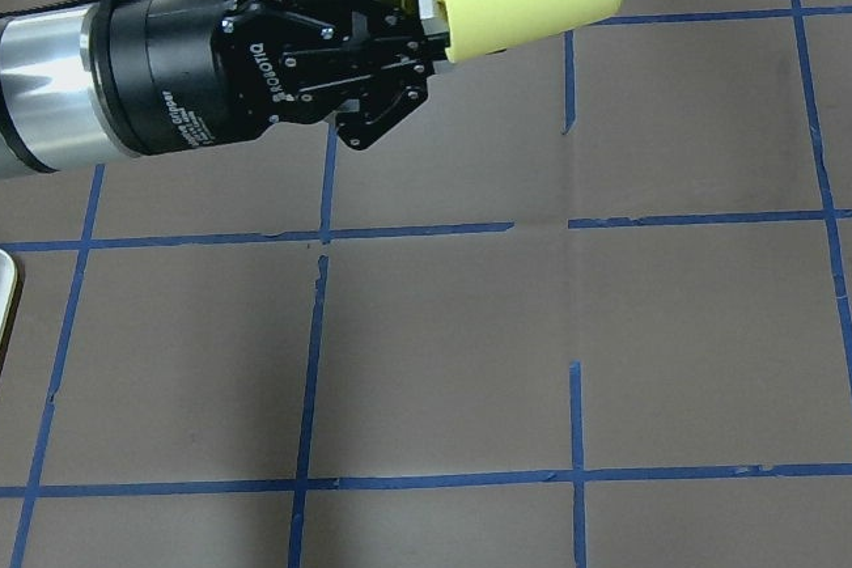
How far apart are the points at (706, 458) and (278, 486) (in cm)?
37.3
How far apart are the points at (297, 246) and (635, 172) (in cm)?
33.9
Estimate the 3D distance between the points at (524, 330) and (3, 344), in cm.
49.4
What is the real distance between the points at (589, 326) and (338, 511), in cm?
27.1
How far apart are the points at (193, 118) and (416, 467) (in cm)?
45.1
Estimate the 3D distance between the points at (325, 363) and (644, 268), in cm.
30.8
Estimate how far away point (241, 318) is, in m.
0.86
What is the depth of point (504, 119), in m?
0.94
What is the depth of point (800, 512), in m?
0.77
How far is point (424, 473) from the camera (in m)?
0.79
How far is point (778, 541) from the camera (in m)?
0.76
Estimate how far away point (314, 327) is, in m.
0.85
